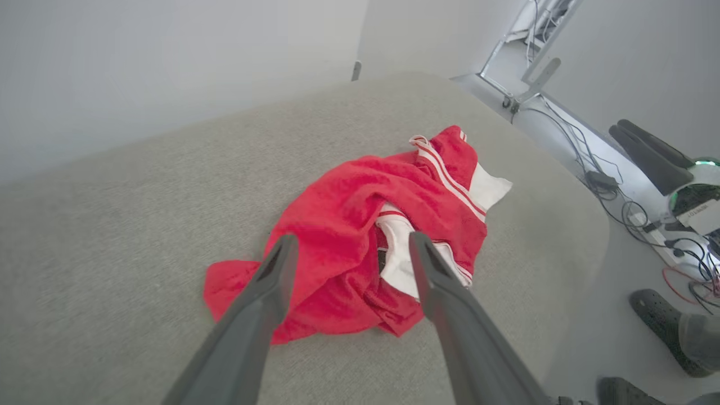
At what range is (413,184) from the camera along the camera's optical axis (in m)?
0.27

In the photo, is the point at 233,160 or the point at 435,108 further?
the point at 435,108

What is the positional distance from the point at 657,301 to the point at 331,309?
4.220ft

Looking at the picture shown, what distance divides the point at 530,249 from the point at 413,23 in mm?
759

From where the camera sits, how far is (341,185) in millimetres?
257

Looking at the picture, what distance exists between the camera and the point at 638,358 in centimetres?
79.4

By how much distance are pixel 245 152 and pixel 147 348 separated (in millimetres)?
224

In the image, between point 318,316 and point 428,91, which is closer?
point 318,316

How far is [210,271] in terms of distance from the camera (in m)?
0.22

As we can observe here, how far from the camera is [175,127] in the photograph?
488 mm

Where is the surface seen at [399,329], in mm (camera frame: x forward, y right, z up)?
(235, 33, -115)

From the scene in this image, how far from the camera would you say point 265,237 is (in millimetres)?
278

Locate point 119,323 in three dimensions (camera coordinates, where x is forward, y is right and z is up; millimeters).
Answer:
(206, -186, -99)

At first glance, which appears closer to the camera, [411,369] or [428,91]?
[411,369]

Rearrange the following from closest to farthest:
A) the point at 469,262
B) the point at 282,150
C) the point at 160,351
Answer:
the point at 160,351 → the point at 469,262 → the point at 282,150

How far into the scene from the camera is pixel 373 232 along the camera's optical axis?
23.0 cm

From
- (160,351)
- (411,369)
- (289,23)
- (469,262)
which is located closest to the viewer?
(160,351)

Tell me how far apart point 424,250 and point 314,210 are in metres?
0.16

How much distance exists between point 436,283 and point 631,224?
1.57 metres

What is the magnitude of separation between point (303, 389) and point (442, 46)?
3.797 ft

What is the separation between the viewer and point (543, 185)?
0.48 metres

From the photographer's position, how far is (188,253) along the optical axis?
0.25m

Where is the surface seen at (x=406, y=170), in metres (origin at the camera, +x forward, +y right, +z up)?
(0.287, 0.047, 0.024)
